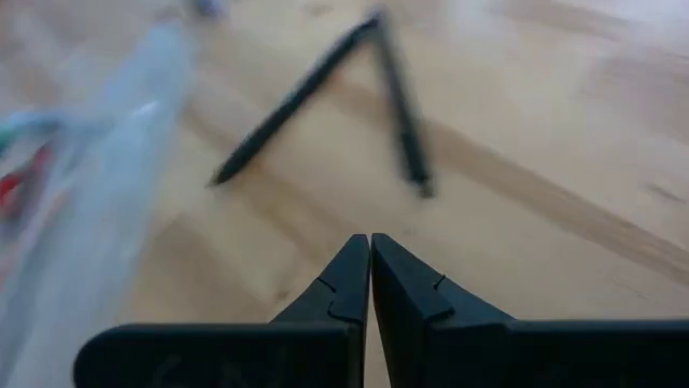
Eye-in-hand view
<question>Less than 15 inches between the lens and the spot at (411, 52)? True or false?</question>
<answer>True.</answer>
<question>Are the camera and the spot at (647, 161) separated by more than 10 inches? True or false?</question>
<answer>False.</answer>
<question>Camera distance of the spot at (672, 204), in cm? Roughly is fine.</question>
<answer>~14 centimetres.</answer>
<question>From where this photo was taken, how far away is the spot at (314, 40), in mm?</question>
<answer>~249 millimetres.</answer>
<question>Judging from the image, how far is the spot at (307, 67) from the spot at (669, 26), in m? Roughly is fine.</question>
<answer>~0.20 metres.</answer>
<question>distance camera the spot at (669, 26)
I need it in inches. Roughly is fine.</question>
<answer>~7 inches.</answer>
